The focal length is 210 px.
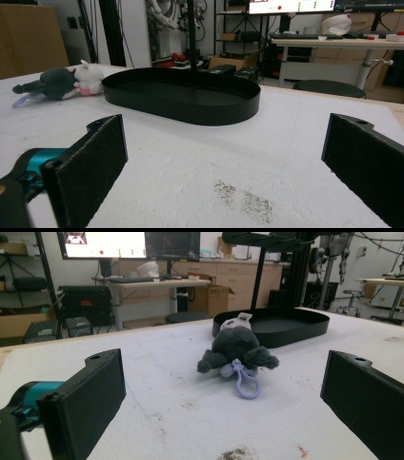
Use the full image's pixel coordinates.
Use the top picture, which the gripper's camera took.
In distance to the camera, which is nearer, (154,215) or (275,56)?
(154,215)

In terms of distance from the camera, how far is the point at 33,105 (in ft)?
1.174

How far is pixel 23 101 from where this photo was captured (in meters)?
0.361

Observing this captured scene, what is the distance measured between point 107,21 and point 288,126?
1.446 m

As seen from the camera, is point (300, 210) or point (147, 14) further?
point (147, 14)

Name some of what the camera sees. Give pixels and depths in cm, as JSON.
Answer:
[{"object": "plush", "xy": [61, 82], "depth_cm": 35.9}, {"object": "tray", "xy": [190, 114], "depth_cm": 27.8}]

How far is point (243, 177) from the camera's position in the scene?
7.40 inches

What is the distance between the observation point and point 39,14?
1.617 meters

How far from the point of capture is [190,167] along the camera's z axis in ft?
0.665

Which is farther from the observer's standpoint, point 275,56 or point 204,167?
point 275,56

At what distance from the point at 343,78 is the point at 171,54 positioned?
2165 mm

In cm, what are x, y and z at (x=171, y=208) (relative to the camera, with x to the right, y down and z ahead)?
(-2.4, 7.4, 16.0)

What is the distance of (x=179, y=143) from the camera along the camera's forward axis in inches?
9.55

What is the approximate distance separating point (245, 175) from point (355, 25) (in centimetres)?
217.9

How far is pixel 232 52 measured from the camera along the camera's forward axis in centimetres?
323.9

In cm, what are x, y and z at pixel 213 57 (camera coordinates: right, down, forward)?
(14.5, -73.9, 271.7)

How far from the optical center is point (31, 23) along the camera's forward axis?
1.581 m

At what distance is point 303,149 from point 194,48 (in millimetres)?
265
